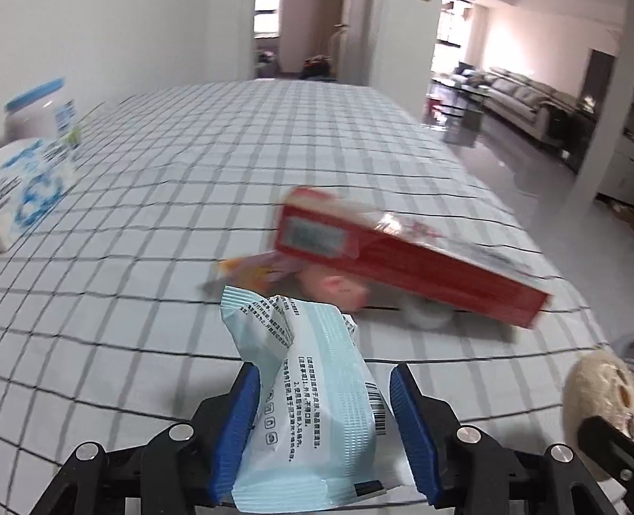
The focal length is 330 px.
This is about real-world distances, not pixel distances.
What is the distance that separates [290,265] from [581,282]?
79.81 inches

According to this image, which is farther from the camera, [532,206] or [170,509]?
[532,206]

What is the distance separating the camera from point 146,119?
2.029ft

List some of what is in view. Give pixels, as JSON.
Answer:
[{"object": "blue lid", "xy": [36, 95]}, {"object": "soft white-and-blue tissue pack", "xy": [16, 191]}]

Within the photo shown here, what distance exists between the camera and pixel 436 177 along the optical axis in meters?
0.428

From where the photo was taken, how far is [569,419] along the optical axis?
114mm

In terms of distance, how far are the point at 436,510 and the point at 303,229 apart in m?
0.185

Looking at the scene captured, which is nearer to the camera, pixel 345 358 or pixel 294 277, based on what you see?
pixel 345 358

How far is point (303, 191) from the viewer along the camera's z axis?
0.703 feet

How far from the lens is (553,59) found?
131.92 inches

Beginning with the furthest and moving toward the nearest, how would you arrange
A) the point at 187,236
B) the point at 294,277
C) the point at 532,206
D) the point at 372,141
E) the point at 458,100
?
the point at 458,100 > the point at 532,206 > the point at 372,141 > the point at 187,236 > the point at 294,277

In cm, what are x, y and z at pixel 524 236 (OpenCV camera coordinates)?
(25.3, -3.1, 34.7)

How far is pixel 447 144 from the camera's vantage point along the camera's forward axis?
2.941m

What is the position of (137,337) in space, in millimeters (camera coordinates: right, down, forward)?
(-128, 54, 204)

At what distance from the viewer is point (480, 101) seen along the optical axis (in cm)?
451.4

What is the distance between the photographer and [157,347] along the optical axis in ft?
0.656

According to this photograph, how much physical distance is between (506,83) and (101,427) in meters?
6.303

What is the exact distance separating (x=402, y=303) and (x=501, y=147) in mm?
3827
